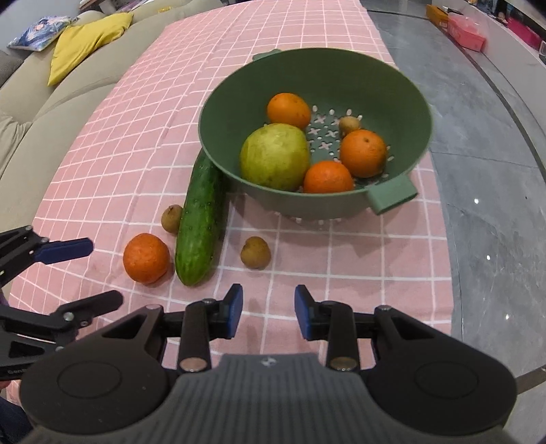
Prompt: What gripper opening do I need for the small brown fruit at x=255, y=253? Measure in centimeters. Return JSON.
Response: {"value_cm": 2.4}

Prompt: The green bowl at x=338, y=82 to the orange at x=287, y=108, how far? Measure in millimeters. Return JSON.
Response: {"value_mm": 85}

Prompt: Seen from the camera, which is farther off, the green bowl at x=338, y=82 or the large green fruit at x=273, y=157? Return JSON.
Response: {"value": "green bowl"}

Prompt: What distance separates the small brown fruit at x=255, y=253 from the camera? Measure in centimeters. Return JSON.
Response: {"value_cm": 20.7}

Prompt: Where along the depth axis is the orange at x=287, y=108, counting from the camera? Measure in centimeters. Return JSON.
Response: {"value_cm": 22.1}

